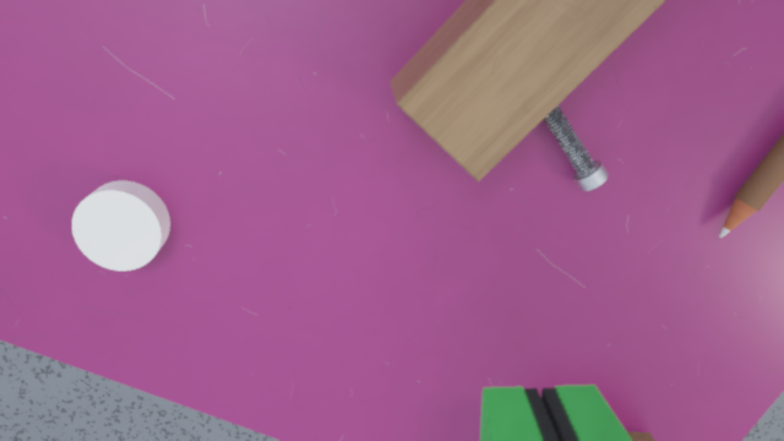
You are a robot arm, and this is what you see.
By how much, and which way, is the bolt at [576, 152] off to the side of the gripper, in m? 0.052 m right.
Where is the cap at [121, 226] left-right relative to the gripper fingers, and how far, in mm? 126 mm left.
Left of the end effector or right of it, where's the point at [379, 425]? Left.
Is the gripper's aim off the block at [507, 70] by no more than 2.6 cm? No.
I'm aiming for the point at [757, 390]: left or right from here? Right.
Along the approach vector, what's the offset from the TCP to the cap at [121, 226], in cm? Approximately 14.4 cm.
